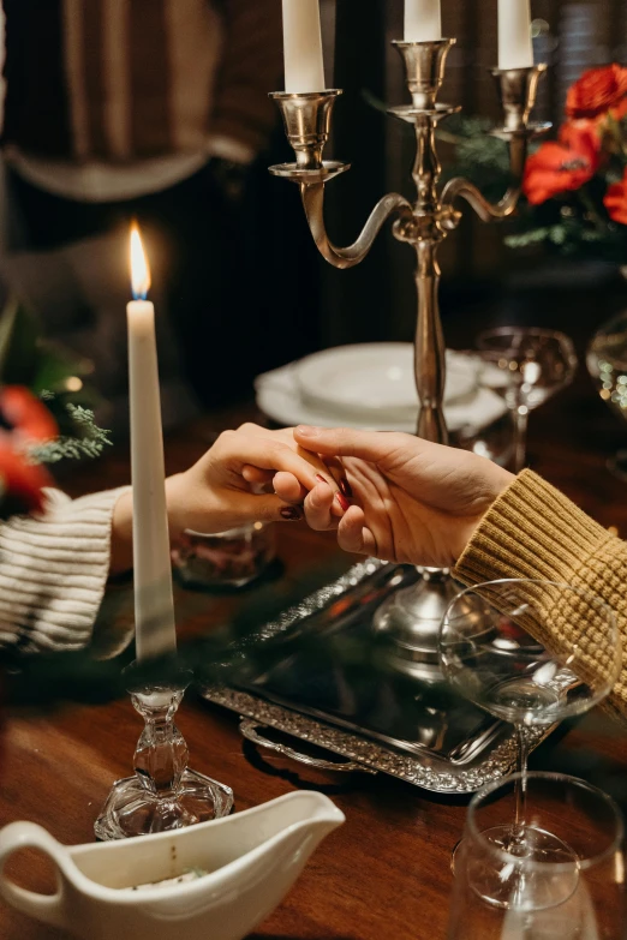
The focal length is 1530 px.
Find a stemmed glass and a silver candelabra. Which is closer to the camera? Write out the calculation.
Stemmed glass: pixel (529, 670), depth ≈ 83.7 cm
Silver candelabra: pixel (424, 235), depth ≈ 96.7 cm
Depths: 83.7 < 96.7
Closer: stemmed glass
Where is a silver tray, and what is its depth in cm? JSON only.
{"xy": [348, 736], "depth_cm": 90.1}
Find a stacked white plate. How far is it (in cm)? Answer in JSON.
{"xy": [372, 390], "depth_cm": 138.0}
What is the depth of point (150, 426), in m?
0.739
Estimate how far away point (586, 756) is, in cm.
89.4
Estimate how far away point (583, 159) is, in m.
1.238
